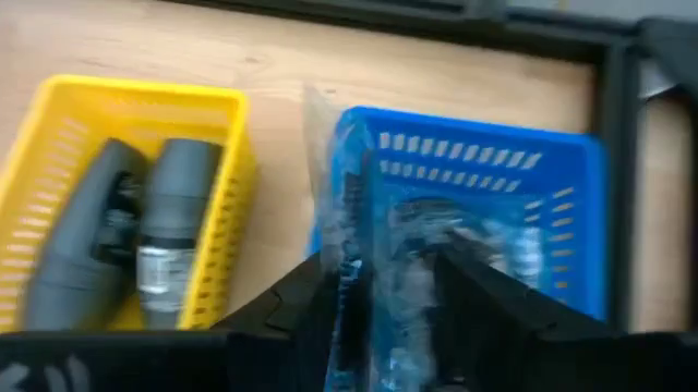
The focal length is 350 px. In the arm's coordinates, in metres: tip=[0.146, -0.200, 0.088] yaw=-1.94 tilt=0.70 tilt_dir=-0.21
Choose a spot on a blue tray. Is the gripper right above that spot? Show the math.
Blue tray: at (492, 142)
Going straight down, the gripper lands at: (391, 286)
Offset right in the picture: about 0.052 m
Offset up in the picture: about 0.064 m
Picture right, in the arm's axes = (cos(yaw), sin(yaw)) = (cos(-1.94), sin(-1.94)) = (-0.361, -0.933)
Picture up, in the arm's axes = (-sin(yaw), cos(yaw)) = (0.933, -0.361)
Move = offset right * picture right + offset up * picture up = 0.052 * (-0.361, -0.933) + 0.064 * (0.933, -0.361) = (0.041, -0.072) m
Target = tip + move = (0.146, -0.200) + (0.041, -0.072) = (0.187, -0.272) m
Distance to move = sqrt(0.041^2 + (-0.072)^2) = 0.083 m
Lined up (within 0.02 m)? 0.083 >= 0.02, so no
